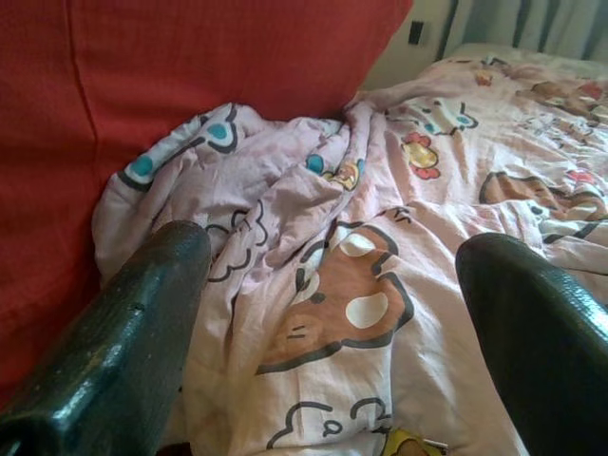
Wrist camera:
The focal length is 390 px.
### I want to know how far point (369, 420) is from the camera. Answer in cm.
30 cm

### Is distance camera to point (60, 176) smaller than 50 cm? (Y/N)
Y

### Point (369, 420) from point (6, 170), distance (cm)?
36 cm

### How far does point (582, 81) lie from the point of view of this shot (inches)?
39 in

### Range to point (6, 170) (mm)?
311 mm

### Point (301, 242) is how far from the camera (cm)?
46 cm

